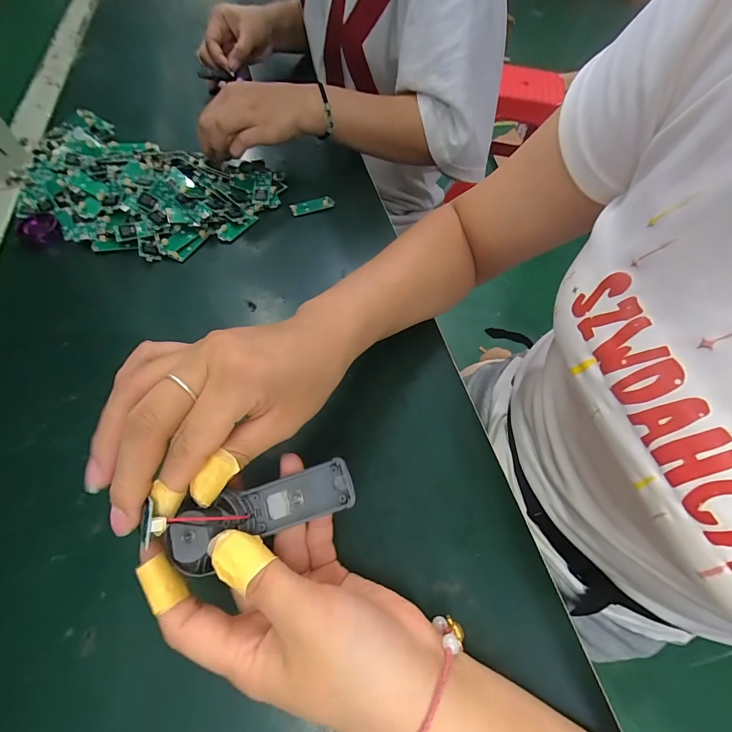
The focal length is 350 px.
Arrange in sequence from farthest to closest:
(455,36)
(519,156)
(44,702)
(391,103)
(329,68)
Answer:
(329,68) > (391,103) > (455,36) > (519,156) > (44,702)

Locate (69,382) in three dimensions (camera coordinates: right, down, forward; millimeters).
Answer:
(-232, 13, 277)

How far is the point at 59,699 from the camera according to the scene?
0.187m

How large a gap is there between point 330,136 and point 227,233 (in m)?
0.177

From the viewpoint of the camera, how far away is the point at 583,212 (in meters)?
0.250

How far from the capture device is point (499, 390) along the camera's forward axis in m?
0.408

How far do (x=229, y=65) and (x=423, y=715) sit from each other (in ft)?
2.235

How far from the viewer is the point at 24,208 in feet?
1.201

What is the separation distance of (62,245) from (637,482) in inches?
19.96

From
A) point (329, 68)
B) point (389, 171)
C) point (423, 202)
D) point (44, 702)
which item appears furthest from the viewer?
point (423, 202)

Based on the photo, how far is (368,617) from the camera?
0.153 metres

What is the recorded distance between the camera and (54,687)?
19.0 centimetres

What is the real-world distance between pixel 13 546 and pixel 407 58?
1.794 ft

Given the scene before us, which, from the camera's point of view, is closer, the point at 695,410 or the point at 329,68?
the point at 695,410

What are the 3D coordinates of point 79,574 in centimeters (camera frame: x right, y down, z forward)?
(-17.5, 12.8, 21.7)

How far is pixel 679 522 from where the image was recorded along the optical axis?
161 millimetres

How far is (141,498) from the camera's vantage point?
0.148m

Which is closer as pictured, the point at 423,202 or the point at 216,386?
the point at 216,386

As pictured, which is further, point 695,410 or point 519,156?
point 519,156

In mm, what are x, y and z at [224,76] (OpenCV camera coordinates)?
(-201, -412, 504)

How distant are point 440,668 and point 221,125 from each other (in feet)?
1.500

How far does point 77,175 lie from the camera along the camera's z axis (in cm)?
37.2

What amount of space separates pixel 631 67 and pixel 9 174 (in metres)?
0.578
